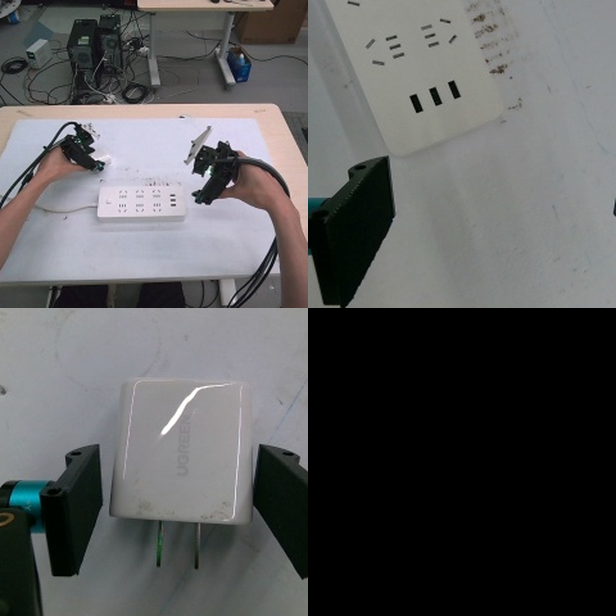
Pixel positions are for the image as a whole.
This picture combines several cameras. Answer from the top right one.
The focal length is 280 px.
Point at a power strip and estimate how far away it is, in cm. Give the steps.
Location: (421, 77)
Edge pixels: (360, 81), (473, 34)
Apparent size = sqrt((473 - 360)**2 + (81 - 34)**2) = 122 px
Actual size ~ 8.4 cm
Distance = focal length * actual size / apparent size = 280 * 8.4 / 122 = 19.3 cm
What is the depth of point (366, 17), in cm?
18.2
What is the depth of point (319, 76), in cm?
20.0
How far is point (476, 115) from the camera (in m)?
0.194
